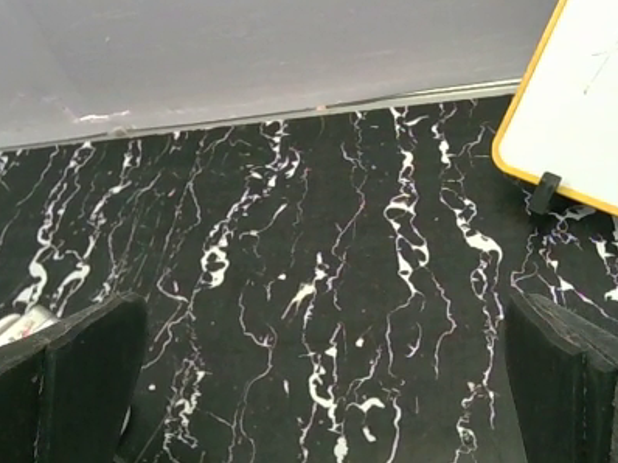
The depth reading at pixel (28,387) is 97 millimeters.
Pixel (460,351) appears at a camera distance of 407 millimeters.
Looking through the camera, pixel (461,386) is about 391 millimeters away.
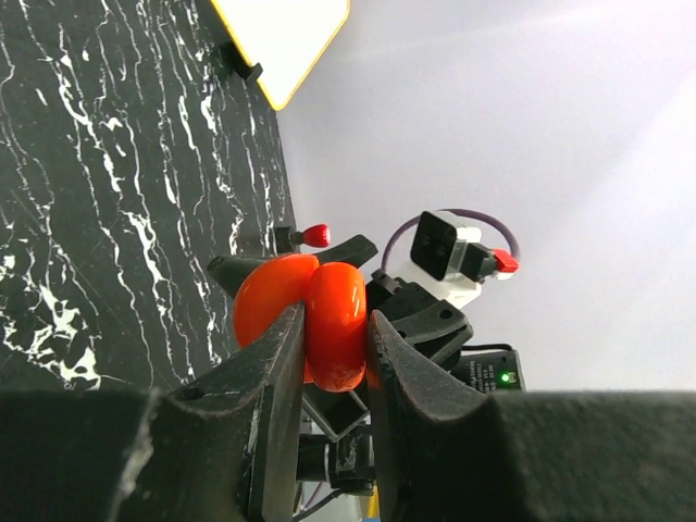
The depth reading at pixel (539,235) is 705 millimeters.
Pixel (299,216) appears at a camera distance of 754 millimeters.
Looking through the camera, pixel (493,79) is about 658 millimeters away.
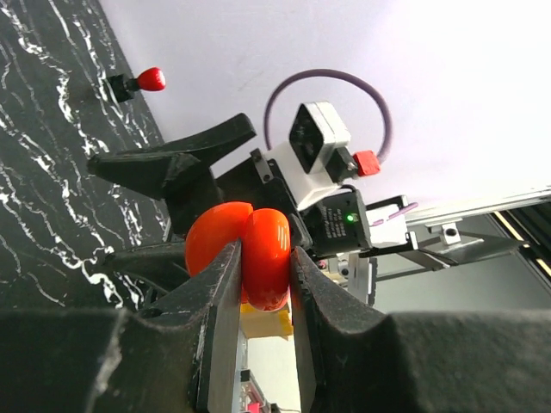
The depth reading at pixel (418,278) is 2837 millimeters.
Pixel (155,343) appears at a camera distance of 46 millimeters.
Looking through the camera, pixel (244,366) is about 953 millimeters away.
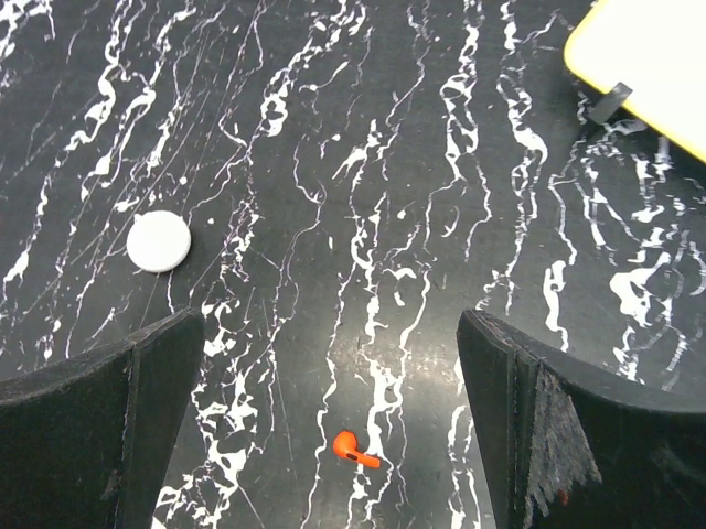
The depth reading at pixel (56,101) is 412 millimeters.
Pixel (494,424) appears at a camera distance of 114 millimeters.
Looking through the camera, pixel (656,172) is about 330 millimeters away.
